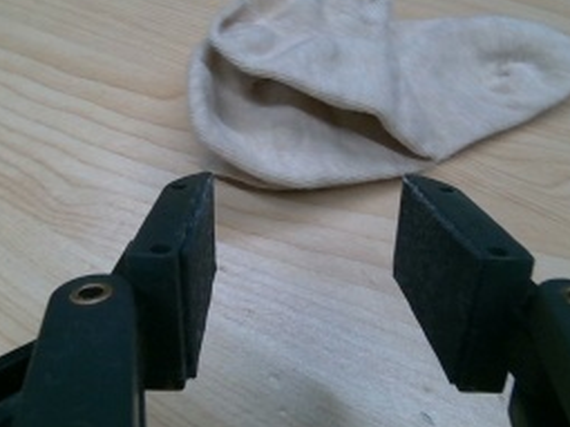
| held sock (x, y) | Not in this picture. |
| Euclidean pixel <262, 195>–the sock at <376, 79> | 0.06 m. |
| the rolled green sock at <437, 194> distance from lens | Not in the image. |
